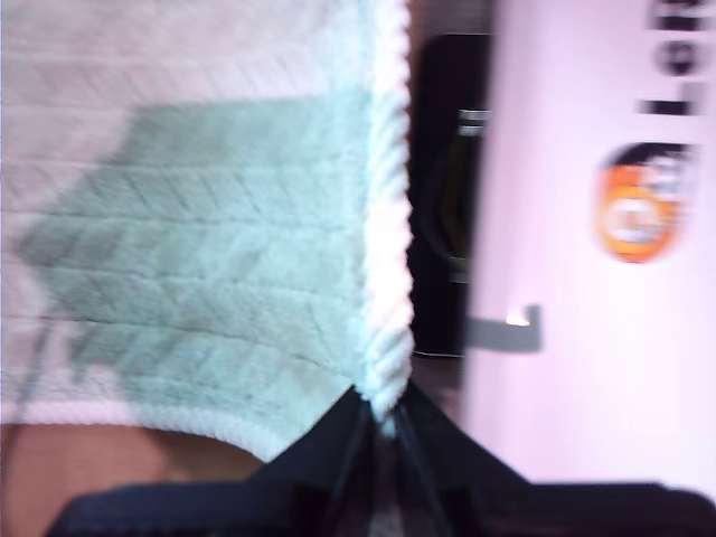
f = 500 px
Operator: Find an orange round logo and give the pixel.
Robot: (638,201)
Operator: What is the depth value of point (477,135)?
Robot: It's roughly 8.1in from the lens.
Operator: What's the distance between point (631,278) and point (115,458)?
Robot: It comes to 8.8in.
